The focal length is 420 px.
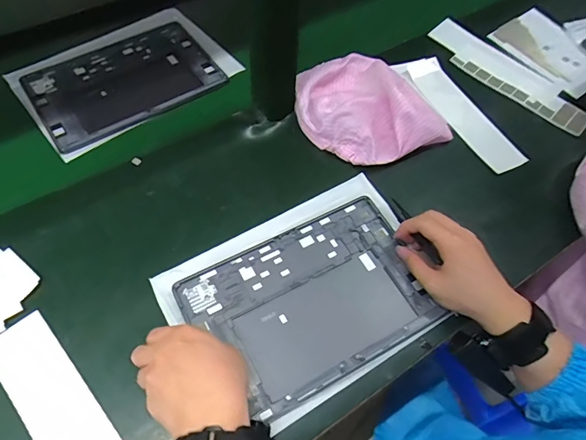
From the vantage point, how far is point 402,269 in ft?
1.57

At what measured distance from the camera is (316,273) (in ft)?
1.55

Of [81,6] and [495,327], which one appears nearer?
[495,327]

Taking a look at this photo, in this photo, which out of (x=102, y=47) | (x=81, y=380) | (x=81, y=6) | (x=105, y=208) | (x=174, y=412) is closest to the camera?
(x=174, y=412)

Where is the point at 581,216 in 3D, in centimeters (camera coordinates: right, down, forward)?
(33.6, -0.4, 49.0)

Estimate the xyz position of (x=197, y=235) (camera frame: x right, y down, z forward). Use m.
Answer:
(-0.113, 0.018, 0.498)

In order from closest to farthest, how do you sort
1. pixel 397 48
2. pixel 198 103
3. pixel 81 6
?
pixel 198 103 → pixel 397 48 → pixel 81 6

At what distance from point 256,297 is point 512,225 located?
0.34 meters

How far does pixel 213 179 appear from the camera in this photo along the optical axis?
538mm

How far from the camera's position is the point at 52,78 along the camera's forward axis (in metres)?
0.63

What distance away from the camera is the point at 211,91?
616 mm

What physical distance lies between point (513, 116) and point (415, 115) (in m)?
0.20

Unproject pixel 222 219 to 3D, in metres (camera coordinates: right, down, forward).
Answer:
(-0.085, 0.000, 0.509)

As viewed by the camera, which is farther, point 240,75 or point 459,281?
point 240,75

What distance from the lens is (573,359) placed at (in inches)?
15.74

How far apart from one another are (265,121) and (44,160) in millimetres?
295

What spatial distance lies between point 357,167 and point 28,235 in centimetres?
40.2

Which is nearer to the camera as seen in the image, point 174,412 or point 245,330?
point 174,412

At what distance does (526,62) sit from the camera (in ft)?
2.32

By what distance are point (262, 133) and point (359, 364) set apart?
12.82 inches

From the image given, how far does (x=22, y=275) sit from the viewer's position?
1.484 ft

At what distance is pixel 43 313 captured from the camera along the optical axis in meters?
0.44

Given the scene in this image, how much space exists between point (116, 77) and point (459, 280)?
56.1 centimetres
